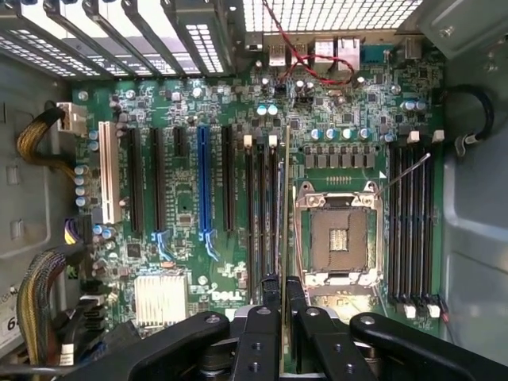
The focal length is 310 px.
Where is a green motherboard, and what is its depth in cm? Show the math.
Location: (189, 241)
Edge pixels: (76, 190), (442, 190)
Size in pixels = 442 - 76 = 366 px
Physical size ≈ 31.6 cm
Distance from the camera = focal length · physical size / size in pixels = 310 · 31.6 / 366 = 26.8 cm
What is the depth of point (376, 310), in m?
0.275
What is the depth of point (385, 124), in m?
0.265
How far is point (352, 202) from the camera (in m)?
0.270
